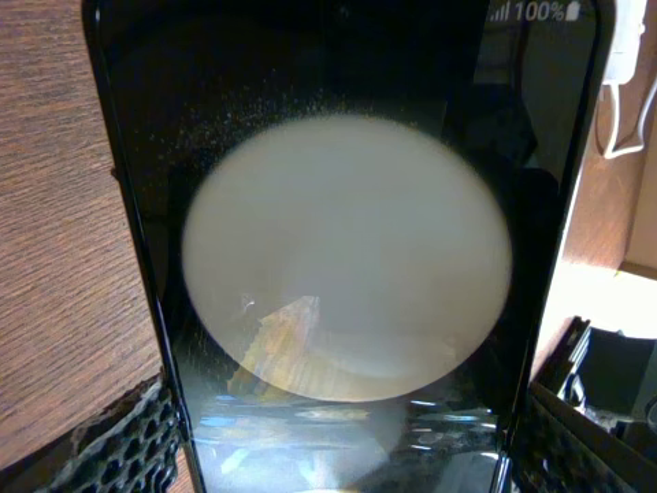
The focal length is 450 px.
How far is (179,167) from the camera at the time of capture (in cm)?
7.8

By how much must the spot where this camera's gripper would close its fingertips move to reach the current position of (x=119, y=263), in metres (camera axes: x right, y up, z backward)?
(-0.067, 0.029, -0.041)

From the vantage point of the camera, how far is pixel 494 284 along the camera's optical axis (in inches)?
3.25

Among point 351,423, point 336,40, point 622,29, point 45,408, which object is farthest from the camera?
point 622,29

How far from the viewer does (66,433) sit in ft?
0.45

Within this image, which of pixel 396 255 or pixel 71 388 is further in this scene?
pixel 71 388

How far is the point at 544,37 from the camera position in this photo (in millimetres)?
63

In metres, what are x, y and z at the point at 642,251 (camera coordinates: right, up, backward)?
(0.605, -0.009, -0.815)

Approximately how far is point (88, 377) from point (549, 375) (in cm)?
57.2

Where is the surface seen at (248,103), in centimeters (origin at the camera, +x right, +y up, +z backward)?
(-1.3, 2.4, -7.4)

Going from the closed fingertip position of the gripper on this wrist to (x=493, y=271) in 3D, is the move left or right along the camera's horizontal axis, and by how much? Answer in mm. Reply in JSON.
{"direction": "right", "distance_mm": 26}

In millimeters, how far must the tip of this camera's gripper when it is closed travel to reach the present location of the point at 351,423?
7

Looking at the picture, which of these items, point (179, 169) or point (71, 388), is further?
point (71, 388)

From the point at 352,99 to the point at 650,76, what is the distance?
0.78m

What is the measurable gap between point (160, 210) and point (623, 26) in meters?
0.49

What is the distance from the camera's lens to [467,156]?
75 millimetres

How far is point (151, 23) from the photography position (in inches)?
2.72

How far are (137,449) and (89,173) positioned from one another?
0.08 meters

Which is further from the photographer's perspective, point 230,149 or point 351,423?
point 351,423

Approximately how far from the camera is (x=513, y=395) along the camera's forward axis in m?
0.09

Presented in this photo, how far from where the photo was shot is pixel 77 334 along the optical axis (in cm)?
13.2

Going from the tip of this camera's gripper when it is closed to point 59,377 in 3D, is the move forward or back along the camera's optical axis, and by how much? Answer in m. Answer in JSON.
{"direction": "forward", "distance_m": 0.036}

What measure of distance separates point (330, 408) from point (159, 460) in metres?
0.04

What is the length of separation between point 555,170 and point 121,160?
74 millimetres

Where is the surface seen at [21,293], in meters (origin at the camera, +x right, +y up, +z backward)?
(-0.080, -0.012, -0.119)

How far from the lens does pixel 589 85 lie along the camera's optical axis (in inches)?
2.57

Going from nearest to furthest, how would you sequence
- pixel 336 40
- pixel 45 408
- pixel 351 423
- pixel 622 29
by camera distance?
pixel 336 40 < pixel 351 423 < pixel 45 408 < pixel 622 29
